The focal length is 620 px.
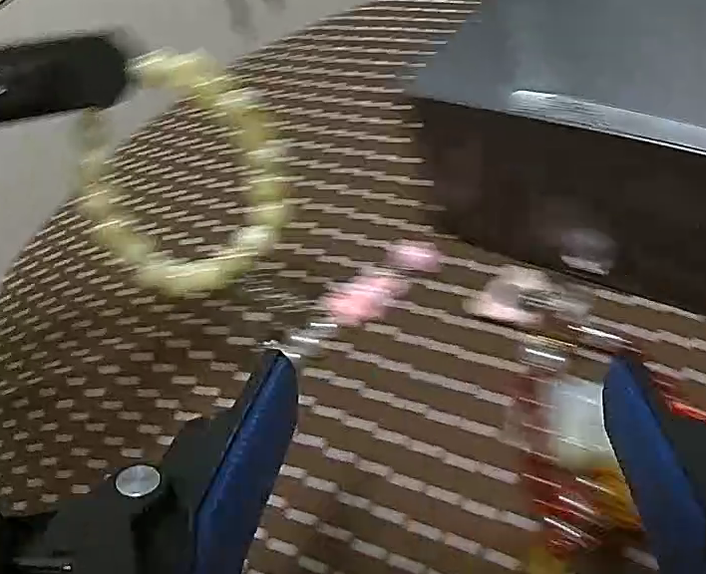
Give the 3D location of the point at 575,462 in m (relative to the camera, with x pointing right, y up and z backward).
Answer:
(0.058, -0.049, -0.155)

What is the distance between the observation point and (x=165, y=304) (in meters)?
0.245

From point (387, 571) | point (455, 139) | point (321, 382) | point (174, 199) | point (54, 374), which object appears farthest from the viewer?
point (174, 199)

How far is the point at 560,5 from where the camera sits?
0.697 ft

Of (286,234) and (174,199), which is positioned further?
(174,199)

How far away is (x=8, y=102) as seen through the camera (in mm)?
112

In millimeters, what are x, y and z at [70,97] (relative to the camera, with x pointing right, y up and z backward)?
(-64, 40, -123)

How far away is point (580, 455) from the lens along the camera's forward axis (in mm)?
154

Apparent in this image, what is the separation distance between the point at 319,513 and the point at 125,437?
0.264 feet

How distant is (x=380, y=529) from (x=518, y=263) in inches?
4.01

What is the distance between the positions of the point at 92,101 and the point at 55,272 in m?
0.179

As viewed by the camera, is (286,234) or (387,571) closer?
(387,571)

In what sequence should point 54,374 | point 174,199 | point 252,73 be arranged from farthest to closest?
point 252,73 → point 174,199 → point 54,374

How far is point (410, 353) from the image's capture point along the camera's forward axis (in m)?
0.199

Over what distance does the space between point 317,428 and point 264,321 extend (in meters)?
0.050

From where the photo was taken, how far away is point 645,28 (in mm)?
198

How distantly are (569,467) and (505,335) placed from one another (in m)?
0.051

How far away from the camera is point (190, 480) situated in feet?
0.274

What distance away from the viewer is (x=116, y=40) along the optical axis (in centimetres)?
12.9

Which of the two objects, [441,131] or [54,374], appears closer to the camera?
[441,131]

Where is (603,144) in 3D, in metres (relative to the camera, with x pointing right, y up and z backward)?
(0.064, 0.036, -0.146)

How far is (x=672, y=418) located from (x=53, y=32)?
0.757 m

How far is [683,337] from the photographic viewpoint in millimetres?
171
